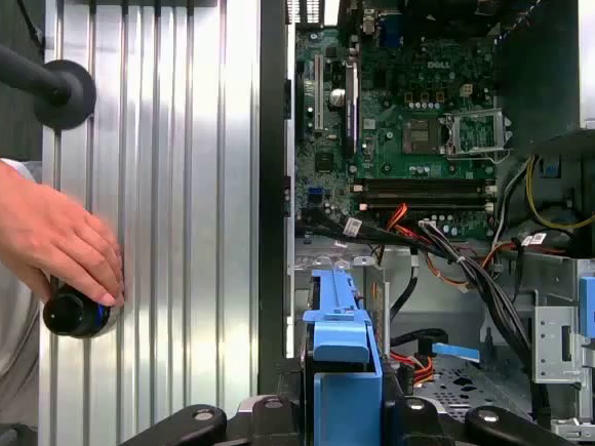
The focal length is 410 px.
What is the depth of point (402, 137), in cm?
46.6
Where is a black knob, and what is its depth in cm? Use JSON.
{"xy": [75, 314], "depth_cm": 43.0}
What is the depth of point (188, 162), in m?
0.485
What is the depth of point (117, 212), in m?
0.484
